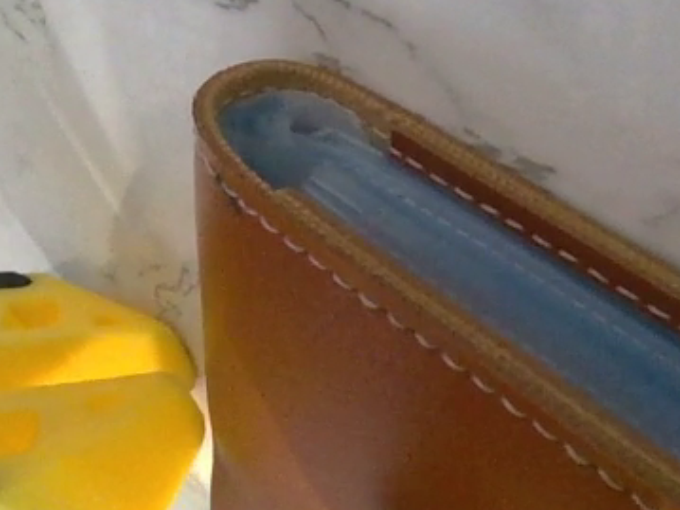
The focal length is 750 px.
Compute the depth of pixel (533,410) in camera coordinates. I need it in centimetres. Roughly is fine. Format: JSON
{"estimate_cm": 6}
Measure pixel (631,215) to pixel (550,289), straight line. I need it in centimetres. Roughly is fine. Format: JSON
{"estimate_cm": 1}
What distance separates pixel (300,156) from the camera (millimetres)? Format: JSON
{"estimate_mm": 78}
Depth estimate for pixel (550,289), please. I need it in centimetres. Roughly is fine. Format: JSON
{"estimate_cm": 7}
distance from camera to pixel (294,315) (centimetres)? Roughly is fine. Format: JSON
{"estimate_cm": 8}
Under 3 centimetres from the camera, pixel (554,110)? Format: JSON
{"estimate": false}
